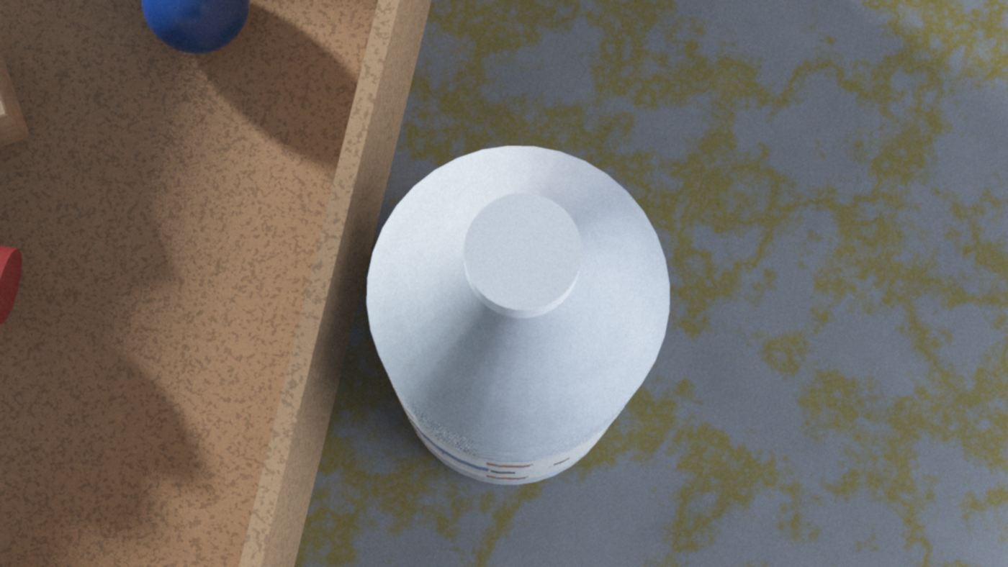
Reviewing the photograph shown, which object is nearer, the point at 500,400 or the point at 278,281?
the point at 500,400

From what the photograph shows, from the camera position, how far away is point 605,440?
0.832m

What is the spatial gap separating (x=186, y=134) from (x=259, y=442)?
128mm

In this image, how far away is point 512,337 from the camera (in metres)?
0.555

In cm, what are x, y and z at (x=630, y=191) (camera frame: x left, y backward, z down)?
(-5.1, -84.7, -3.8)

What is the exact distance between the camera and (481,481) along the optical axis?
829 millimetres

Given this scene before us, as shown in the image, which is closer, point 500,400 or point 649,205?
point 500,400

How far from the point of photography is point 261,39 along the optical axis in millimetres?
851

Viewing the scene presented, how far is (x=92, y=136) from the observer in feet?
2.772

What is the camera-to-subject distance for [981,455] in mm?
832

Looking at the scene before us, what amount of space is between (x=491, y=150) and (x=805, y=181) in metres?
0.270

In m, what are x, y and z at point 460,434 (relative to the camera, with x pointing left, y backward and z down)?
(0.013, -0.600, 0.043)

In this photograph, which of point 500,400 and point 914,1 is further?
point 914,1

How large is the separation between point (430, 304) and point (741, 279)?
295mm

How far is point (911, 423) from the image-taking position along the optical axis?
2.736 feet

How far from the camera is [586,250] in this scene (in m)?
0.558

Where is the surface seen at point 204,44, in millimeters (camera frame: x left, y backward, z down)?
(118, -823, -94)

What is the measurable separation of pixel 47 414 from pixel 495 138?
0.690 feet

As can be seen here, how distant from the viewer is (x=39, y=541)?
82.1 centimetres

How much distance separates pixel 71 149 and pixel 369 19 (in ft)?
0.432

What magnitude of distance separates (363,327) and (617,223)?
0.881 ft
